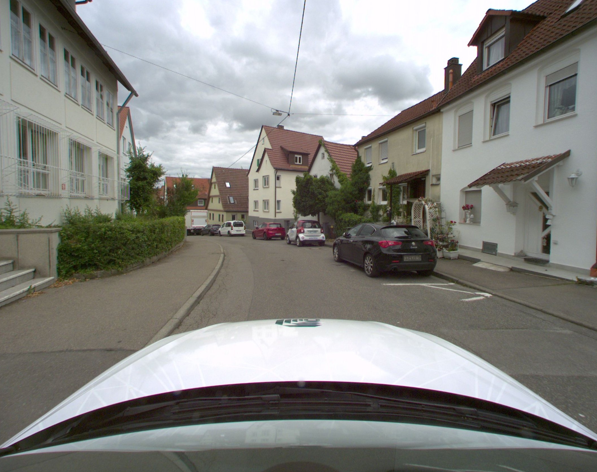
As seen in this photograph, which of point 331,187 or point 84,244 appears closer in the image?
point 84,244

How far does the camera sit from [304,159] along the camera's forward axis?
33.2m

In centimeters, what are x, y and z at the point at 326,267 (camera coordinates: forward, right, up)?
(861, 85, -97)

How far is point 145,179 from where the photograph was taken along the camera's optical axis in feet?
63.5

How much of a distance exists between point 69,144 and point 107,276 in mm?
5450

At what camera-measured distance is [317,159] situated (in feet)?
81.0

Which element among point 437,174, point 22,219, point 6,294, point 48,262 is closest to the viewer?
point 6,294

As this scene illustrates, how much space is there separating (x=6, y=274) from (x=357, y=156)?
17.5m

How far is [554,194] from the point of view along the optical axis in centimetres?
725

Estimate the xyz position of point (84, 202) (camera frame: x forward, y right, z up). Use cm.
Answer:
(1025, -822, 127)

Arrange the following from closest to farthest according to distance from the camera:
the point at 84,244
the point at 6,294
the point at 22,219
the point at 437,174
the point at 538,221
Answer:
the point at 6,294 < the point at 84,244 < the point at 22,219 < the point at 538,221 < the point at 437,174

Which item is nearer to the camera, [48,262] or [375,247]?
[48,262]

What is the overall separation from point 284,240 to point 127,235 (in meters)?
14.2

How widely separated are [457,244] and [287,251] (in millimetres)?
7125

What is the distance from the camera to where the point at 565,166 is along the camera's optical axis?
700 centimetres

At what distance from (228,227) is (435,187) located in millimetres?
23299

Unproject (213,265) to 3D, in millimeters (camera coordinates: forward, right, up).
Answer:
(8442, -2619, -902)

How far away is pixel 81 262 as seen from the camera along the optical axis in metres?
5.97

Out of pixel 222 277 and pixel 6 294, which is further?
pixel 222 277

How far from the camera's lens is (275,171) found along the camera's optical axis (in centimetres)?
3052

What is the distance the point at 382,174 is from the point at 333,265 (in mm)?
9103

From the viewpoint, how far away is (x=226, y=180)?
42.8 meters

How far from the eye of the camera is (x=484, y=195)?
31.4 feet
